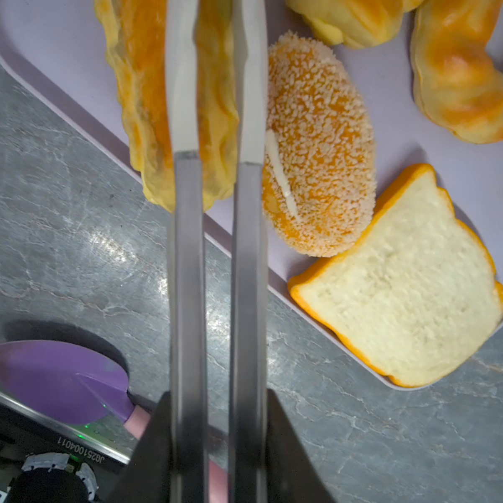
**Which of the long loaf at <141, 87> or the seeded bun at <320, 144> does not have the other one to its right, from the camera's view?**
the seeded bun

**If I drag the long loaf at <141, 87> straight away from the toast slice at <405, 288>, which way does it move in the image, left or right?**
left

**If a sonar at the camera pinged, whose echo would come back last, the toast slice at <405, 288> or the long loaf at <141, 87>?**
the toast slice

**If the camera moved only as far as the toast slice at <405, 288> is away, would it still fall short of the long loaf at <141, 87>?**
no

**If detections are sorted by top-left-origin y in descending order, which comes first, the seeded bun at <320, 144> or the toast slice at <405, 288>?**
the toast slice

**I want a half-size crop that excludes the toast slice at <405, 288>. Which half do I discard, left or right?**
right

